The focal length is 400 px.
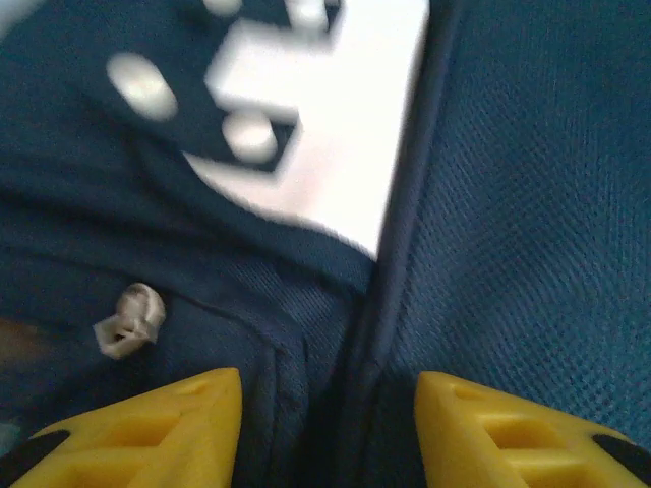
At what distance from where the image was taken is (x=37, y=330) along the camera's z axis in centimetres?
10.5

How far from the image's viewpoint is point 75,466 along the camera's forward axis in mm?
57

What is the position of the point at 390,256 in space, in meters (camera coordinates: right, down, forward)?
(0.017, 0.003, 0.102)

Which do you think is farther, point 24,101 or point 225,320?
point 24,101

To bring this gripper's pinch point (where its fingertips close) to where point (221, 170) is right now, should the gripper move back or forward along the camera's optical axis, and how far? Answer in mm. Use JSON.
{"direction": "forward", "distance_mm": 24}

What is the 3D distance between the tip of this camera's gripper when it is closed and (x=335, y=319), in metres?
0.017

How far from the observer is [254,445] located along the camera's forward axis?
88 millimetres

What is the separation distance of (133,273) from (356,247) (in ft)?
0.192

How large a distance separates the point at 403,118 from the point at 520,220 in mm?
45

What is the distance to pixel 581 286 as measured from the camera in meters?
0.095

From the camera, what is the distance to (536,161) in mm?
109

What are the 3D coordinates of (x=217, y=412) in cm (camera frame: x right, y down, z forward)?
(-1.9, 3.0, 7.3)

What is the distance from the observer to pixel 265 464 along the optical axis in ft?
0.284

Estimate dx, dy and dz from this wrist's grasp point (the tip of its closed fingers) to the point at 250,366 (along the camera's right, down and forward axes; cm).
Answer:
(-1.8, -0.6, 0.0)

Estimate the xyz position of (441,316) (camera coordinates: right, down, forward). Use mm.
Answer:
(28, 17, 96)

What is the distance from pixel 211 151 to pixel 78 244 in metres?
0.044

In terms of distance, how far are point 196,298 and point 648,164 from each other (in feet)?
0.406

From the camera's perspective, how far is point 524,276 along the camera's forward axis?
0.097 meters

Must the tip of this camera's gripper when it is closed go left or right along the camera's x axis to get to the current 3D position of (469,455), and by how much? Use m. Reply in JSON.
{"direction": "right", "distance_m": 0.022}

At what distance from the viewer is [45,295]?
0.348ft

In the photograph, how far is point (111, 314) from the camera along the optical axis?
0.103 metres

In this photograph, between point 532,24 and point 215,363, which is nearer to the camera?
point 215,363

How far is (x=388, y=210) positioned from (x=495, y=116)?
4.3 cm

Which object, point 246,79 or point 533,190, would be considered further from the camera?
point 246,79

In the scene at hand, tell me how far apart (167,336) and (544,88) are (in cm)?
12.6
